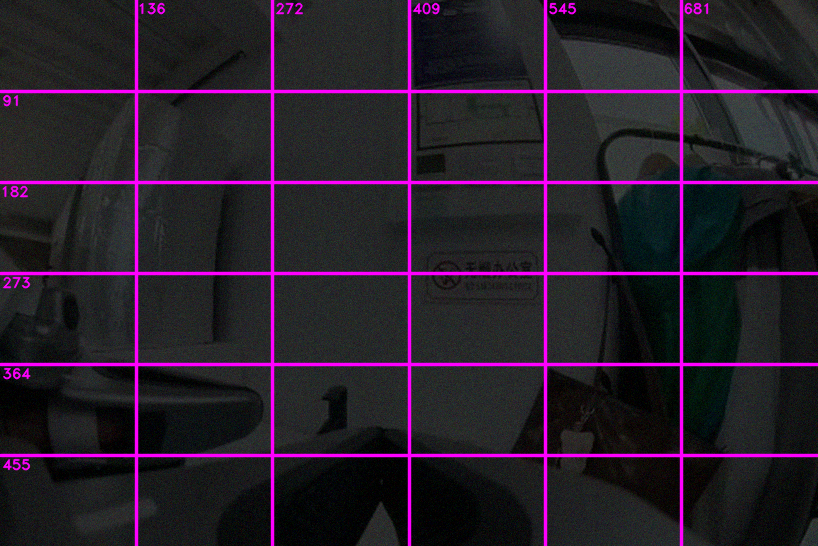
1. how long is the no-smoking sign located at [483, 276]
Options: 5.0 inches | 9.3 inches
9.3 inches
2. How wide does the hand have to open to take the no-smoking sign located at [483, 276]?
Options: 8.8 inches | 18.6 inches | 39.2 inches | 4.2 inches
4.2 inches
